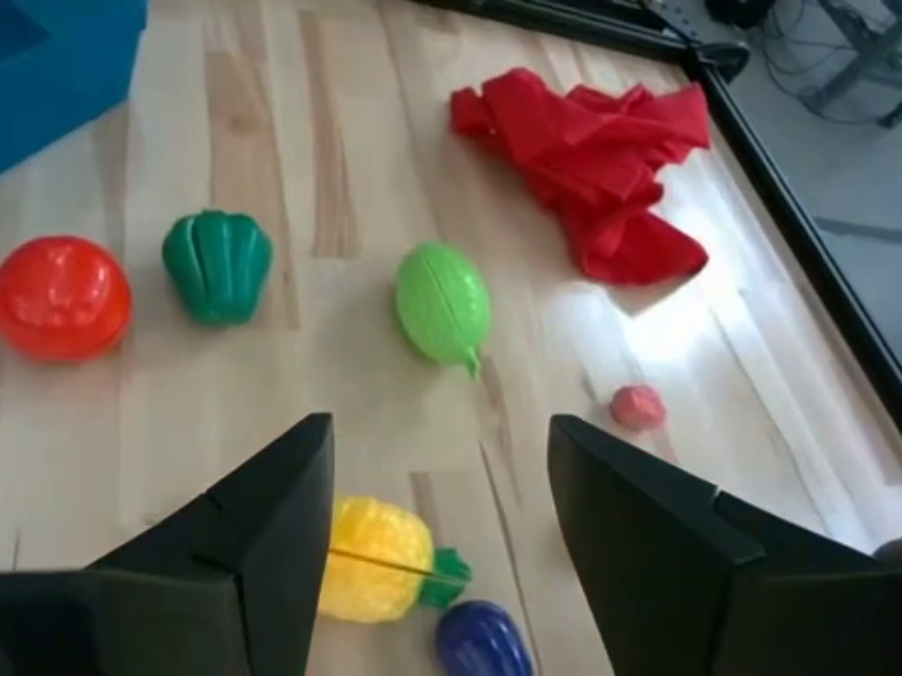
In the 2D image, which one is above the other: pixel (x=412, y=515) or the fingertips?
the fingertips
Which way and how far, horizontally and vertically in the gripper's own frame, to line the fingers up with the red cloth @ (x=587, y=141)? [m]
0.109 meters right and 0.034 meters up
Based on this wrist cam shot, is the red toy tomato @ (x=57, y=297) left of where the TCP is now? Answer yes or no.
yes
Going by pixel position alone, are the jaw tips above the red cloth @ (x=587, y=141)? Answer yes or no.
no
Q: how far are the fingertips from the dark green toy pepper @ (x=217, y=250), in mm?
205 millimeters
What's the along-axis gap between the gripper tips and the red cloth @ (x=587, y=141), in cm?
31.3 centimeters
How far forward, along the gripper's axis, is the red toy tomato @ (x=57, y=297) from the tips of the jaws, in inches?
5.5 inches
